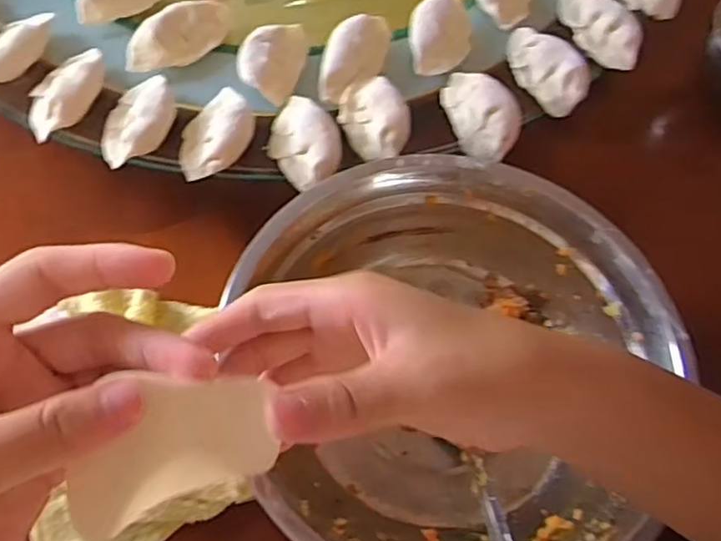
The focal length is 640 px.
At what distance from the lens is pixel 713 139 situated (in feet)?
1.821

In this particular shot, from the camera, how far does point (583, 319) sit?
405mm

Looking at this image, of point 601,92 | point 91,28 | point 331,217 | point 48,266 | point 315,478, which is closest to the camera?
point 48,266

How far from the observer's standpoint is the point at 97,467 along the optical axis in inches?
7.24

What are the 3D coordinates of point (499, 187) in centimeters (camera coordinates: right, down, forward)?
(8.5, -5.1, 40.5)

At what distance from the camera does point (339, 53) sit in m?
0.441

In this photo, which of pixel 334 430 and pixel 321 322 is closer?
pixel 334 430

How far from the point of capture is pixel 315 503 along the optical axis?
0.340 metres

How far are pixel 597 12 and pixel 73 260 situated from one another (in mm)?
433

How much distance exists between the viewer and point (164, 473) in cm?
21.7

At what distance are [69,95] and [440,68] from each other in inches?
9.72

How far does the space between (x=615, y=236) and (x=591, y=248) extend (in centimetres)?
1.6

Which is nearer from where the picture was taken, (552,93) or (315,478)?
(315,478)

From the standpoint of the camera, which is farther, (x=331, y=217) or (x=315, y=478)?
(x=331, y=217)

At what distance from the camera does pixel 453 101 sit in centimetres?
44.2

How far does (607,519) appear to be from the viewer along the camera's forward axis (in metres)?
0.327

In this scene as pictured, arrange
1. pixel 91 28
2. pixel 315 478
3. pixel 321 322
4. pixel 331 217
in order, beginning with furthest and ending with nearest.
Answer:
1. pixel 91 28
2. pixel 331 217
3. pixel 315 478
4. pixel 321 322

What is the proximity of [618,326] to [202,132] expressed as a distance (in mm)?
280

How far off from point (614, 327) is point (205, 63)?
318 millimetres

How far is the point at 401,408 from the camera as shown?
19.5 centimetres

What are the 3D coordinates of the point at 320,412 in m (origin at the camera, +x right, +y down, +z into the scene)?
(-0.012, 0.042, 0.186)

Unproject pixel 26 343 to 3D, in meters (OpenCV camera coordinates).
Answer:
(-0.101, 0.022, 0.188)

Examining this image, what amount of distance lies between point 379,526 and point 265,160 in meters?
0.232
